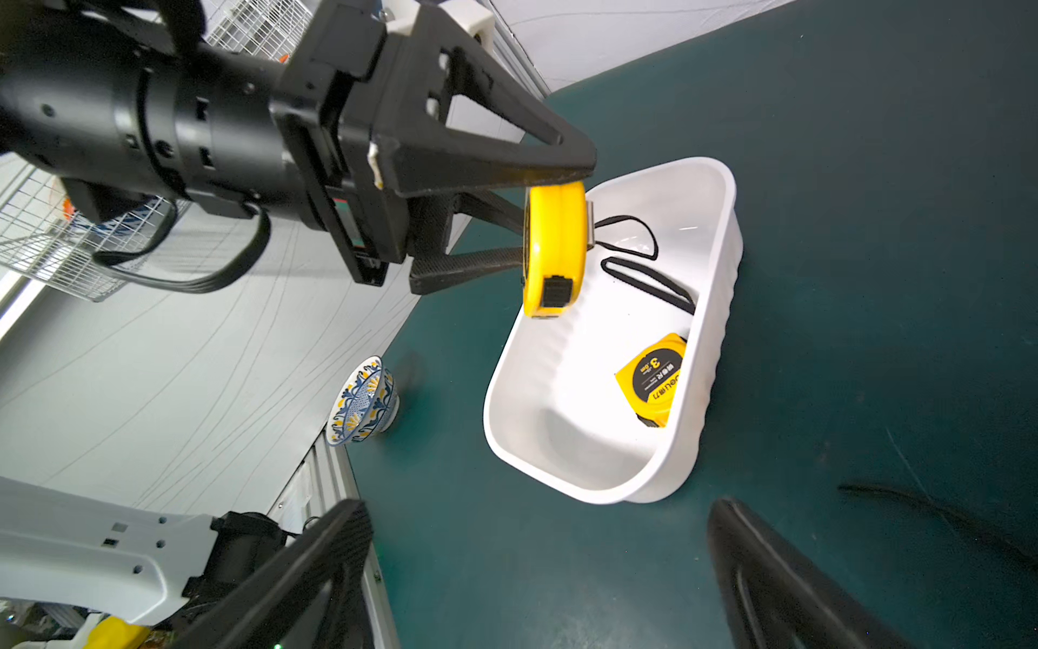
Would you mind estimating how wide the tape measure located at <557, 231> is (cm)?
2.5 cm.

